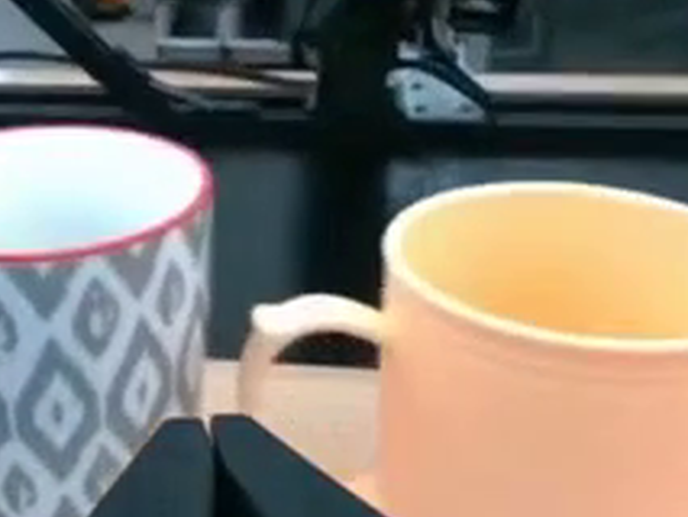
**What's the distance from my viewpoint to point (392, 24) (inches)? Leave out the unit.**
21.7

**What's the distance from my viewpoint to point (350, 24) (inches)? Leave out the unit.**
20.3

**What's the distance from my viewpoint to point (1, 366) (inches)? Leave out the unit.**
8.5

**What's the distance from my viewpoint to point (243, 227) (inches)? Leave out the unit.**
22.8

